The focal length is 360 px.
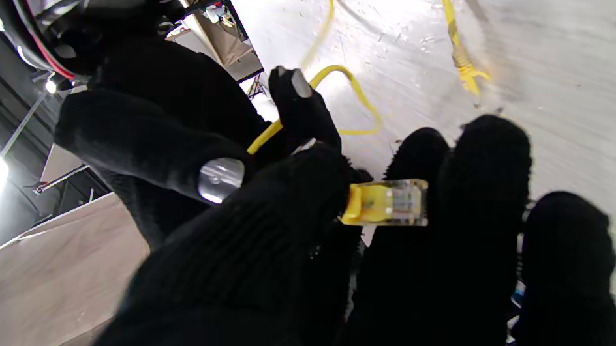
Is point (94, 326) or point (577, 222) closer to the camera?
point (577, 222)

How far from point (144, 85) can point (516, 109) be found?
0.637 feet

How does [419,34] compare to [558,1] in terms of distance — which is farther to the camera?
[419,34]

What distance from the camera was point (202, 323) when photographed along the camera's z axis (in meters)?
0.055

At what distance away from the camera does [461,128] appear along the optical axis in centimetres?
25.7

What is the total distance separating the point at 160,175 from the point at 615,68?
181 mm

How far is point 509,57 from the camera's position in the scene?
7.18 inches

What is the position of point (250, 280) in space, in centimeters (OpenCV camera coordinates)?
(-1.0, 1.9, 6.3)

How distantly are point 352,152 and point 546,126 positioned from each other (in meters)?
0.384

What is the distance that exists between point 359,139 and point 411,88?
0.653 ft

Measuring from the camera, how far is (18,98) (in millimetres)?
3688

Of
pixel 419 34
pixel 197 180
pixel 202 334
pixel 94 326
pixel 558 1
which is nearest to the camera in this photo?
pixel 202 334

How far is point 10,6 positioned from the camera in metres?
0.153

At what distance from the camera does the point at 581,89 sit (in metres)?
0.153

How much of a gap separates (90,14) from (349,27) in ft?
0.756

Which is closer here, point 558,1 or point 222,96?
point 558,1

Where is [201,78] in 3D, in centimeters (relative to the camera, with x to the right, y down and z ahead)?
(-5.1, -4.6, 18.2)

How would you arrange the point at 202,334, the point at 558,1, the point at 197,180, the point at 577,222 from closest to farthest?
the point at 202,334 < the point at 577,222 < the point at 197,180 < the point at 558,1

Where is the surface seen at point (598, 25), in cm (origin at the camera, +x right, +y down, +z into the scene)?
(11.7, -6.0, 13.3)

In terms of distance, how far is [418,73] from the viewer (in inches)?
10.65

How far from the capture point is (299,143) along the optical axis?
6.73 inches

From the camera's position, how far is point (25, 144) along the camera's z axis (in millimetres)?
3453

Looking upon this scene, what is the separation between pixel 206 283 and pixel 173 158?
0.073 meters
